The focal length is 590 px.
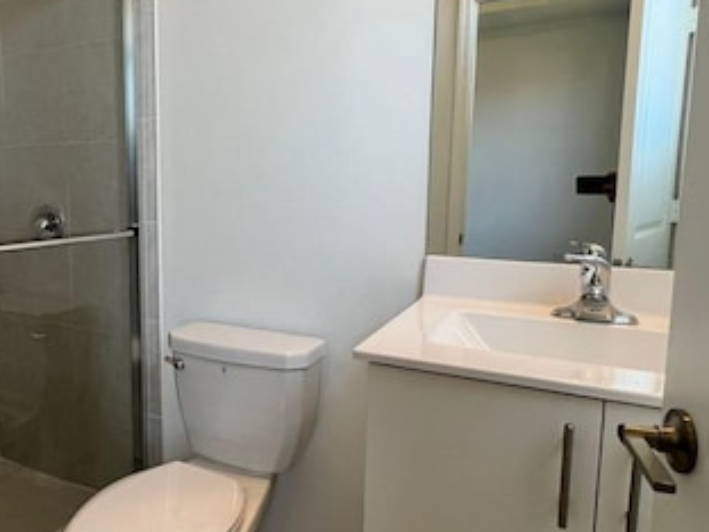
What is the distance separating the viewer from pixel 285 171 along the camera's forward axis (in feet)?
5.18

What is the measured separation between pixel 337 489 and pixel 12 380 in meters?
1.15

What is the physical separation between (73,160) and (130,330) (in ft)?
1.95

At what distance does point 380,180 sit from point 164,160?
0.67 metres

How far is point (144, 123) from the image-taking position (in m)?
1.70

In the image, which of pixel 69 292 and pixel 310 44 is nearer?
pixel 310 44

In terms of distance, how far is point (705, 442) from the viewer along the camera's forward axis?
58cm

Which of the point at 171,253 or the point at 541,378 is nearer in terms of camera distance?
the point at 541,378

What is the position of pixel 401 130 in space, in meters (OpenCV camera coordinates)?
(0.09, -0.33, 1.49)

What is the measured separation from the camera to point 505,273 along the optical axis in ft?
4.85

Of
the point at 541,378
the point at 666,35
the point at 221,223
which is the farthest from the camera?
the point at 221,223

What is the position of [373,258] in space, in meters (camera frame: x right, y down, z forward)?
(0.03, -0.02, 1.55)

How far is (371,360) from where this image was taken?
99 cm

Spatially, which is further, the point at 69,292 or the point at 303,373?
the point at 69,292

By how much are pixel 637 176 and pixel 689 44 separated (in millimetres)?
270

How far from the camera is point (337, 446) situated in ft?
5.41

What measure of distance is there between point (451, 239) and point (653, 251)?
15.7 inches

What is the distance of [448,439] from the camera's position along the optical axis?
983 mm

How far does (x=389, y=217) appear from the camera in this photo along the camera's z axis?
1.52m

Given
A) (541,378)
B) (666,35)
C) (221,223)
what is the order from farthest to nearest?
(221,223), (666,35), (541,378)

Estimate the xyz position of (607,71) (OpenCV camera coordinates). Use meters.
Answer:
(0.50, -0.41, 1.39)

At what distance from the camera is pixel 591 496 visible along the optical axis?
925 millimetres

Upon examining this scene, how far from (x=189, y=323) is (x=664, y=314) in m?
1.16
